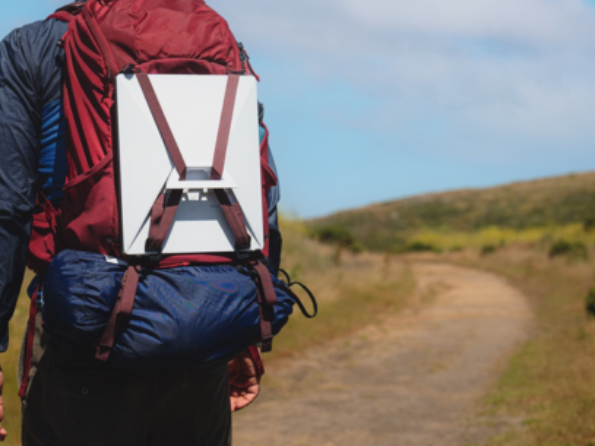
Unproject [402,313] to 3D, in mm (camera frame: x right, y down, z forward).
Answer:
(1875, 1641, 17525)

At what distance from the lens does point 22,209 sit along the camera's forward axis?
6.31 feet

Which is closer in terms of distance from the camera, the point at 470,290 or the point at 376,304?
the point at 376,304

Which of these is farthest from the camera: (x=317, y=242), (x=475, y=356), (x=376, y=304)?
(x=317, y=242)

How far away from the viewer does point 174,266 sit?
187cm

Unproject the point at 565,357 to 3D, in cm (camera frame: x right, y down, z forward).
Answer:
(272, 139, 1019)

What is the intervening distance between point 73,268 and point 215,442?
60cm

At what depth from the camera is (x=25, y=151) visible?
196 cm

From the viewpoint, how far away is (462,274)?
30.2 m

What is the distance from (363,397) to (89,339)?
24.6 ft

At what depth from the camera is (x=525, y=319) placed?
1622cm

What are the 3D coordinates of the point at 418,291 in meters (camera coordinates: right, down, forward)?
(2.77, 1.60, 22.52)

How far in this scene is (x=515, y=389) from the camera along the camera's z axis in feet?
29.7

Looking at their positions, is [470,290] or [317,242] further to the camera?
[317,242]

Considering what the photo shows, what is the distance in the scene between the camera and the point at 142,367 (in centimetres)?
181

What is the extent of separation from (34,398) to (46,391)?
0.21 feet

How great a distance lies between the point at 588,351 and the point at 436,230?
220 ft

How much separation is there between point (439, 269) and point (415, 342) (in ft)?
64.4

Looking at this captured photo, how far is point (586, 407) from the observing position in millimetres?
6915

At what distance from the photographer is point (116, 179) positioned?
1.87 m

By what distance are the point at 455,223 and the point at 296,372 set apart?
233 feet

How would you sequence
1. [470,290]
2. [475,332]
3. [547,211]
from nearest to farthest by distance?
[475,332]
[470,290]
[547,211]

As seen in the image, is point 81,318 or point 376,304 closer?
point 81,318
